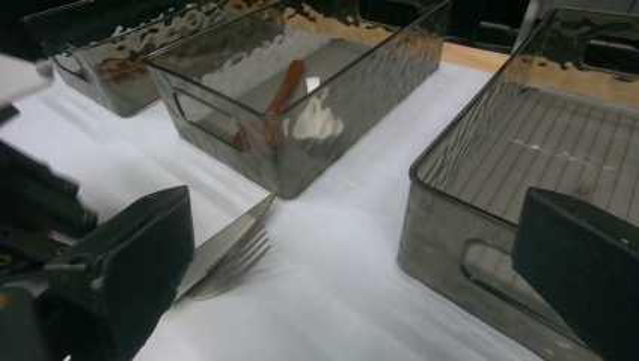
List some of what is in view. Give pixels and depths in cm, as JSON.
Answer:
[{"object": "tines", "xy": [243, 265], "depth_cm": 20.6}, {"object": "blade", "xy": [225, 248], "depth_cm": 21.1}]

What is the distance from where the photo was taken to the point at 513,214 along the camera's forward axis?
219 mm

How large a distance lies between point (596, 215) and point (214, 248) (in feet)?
0.63

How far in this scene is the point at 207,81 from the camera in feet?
1.03

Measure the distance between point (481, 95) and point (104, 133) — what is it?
0.34 meters

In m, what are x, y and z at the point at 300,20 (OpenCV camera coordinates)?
(-0.021, -0.185, 0.377)

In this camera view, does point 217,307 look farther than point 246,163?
No

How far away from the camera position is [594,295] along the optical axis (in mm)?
65

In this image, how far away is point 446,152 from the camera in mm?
180

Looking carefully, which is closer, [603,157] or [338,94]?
[338,94]

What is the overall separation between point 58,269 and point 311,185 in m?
0.20

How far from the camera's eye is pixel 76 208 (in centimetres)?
18.7

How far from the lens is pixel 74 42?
400mm

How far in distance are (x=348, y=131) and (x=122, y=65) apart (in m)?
0.23

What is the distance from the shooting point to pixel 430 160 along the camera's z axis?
6.35 inches

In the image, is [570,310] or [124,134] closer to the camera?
[570,310]

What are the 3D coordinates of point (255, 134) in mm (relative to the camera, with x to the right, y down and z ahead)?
(-41, -29, 210)

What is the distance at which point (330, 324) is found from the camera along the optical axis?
178mm
